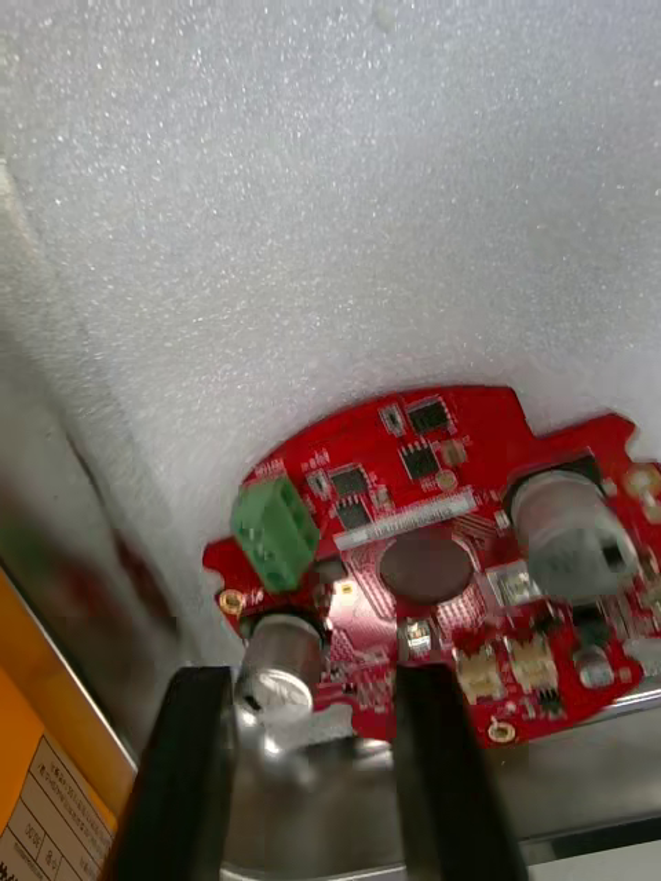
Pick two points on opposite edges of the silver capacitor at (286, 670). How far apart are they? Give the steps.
True size ≈ 1.5 cm
Edge pixels: (244, 659), (318, 679)
Size in the image = √((318 − 244)² + (679 − 659)²) = 77 px
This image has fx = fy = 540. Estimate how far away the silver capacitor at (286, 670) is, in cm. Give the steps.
Depth = focal length × true size ÷ size in the image = 540 × 1.5 ÷ 77 = 10.5 cm
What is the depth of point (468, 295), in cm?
9.4
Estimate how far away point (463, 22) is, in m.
0.078
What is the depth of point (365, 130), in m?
0.083
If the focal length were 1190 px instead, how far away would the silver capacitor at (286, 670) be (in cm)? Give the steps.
Depth = focal length × true size ÷ size in the image = 1190 × 1.5 ÷ 77 = 23.2 cm
